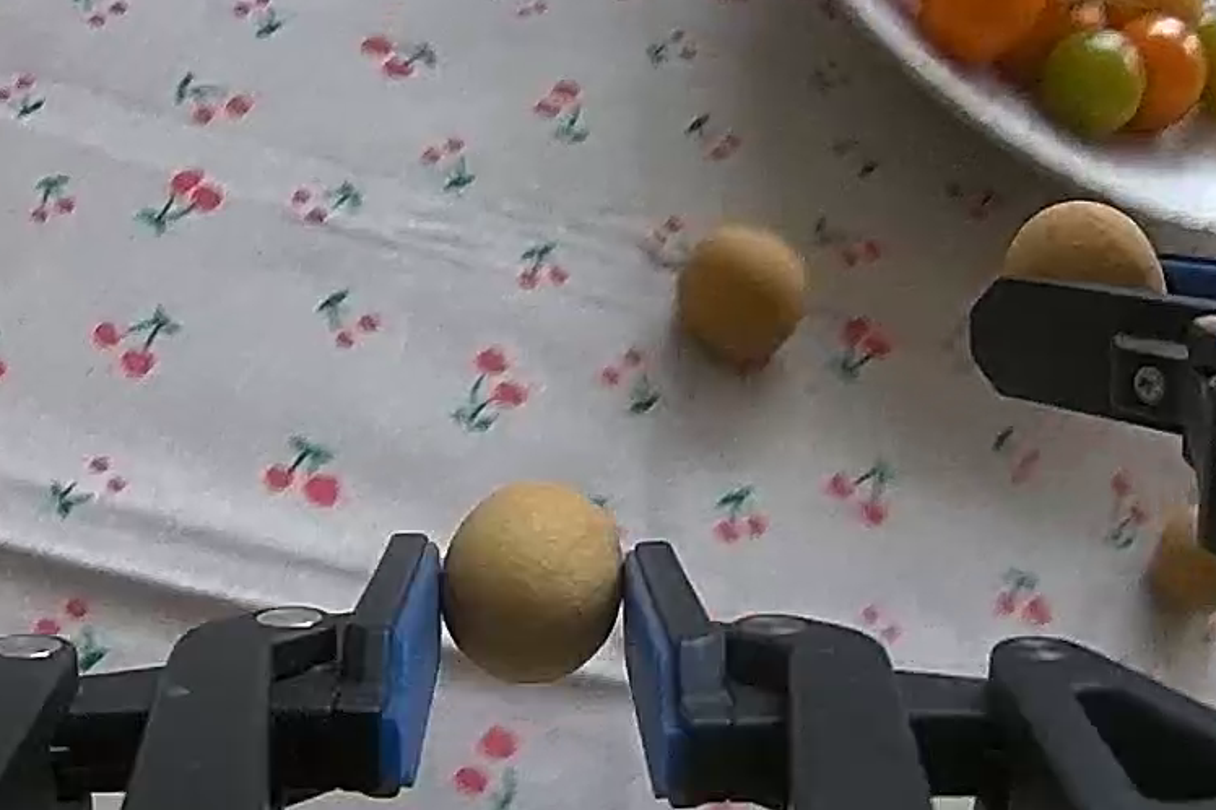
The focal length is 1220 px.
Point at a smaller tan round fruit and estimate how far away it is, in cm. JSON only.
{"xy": [532, 560], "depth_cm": 13.9}
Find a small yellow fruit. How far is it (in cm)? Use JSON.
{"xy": [1083, 244], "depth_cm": 17.2}
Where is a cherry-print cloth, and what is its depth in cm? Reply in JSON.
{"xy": [280, 165], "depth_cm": 25.9}
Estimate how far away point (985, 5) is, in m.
0.283
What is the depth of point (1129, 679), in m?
0.085
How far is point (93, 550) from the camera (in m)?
0.201
